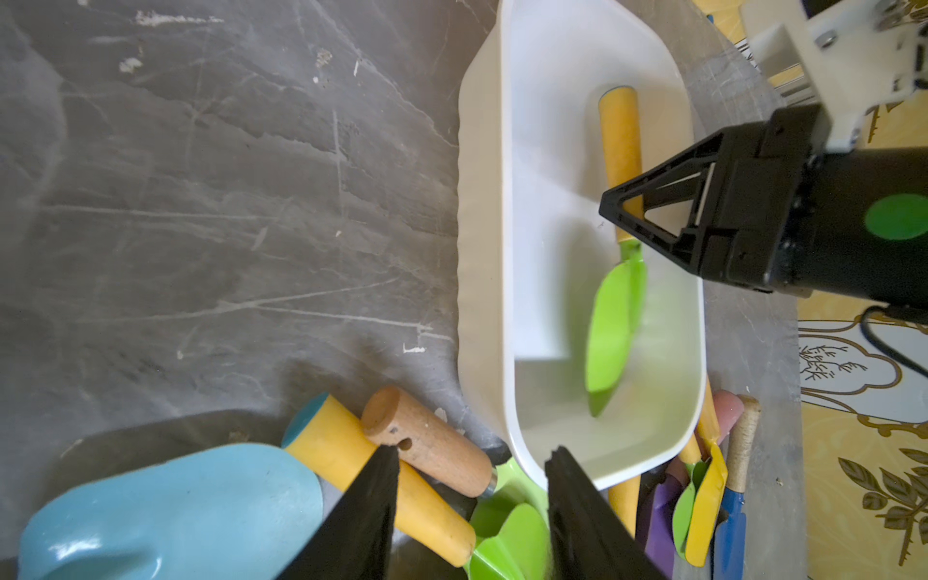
[request] On which side should I place a label so it stays clear of the yellow shovel at (710, 492), left or right?
[reply] left
[request] Suppose a check flags an error unless the yellow shovel at (710, 492) sits right of the gripper from the camera's view. Would the check pass?
[reply] yes
